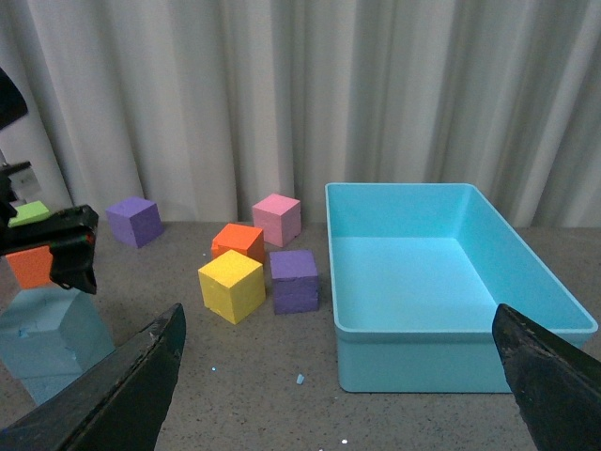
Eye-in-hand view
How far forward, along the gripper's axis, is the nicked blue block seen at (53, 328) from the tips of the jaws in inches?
About 6 inches
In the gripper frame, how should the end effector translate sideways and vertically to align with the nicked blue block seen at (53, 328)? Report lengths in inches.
8 inches to the left, 6 inches down
